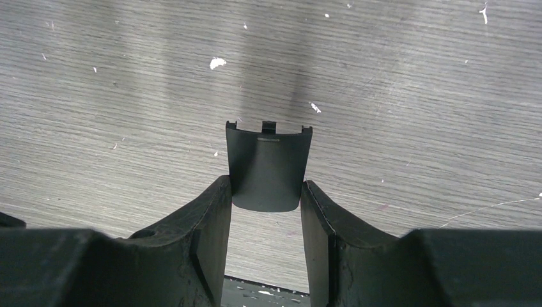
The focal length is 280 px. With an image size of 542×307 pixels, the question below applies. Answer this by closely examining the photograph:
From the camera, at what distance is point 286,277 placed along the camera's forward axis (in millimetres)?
247

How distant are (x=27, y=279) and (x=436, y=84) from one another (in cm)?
18.1

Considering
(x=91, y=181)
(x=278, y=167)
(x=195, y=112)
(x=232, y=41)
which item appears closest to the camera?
(x=278, y=167)

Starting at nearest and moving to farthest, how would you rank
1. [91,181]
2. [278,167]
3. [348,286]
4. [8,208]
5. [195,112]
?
[348,286] < [278,167] < [195,112] < [91,181] < [8,208]

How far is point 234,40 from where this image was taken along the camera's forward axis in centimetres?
15.9

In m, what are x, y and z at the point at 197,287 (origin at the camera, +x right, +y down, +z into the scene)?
(-0.020, 0.035, 0.072)

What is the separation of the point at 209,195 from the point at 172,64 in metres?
0.099

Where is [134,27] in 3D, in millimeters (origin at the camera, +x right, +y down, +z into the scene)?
(-82, -76, 163)

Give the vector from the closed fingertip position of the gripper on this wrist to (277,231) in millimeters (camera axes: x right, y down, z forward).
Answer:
(7, 45, 74)

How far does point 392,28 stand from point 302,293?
227 millimetres

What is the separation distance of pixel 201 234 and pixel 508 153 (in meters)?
0.190

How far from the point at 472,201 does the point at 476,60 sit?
95 mm

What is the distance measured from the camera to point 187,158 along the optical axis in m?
0.202

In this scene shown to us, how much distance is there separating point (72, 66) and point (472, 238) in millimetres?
225

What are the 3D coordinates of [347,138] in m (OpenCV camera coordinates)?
(0.048, -0.010, 0.178)

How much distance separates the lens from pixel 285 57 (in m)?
0.160

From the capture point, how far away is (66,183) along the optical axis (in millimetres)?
231

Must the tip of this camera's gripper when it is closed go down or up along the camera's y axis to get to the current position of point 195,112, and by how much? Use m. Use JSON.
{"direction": "up", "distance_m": 0.045}

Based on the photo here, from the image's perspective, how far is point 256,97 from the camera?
0.569 feet

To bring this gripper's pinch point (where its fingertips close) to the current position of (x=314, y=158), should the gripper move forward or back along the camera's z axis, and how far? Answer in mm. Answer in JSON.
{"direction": "forward", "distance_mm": 38}

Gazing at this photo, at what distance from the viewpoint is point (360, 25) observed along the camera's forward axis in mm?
147

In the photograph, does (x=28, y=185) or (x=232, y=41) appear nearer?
(x=232, y=41)

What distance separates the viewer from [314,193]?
0.118m

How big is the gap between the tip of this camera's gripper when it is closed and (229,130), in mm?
40

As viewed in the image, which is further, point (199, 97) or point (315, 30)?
point (199, 97)

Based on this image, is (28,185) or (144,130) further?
(28,185)

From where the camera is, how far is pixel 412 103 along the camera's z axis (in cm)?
16.2
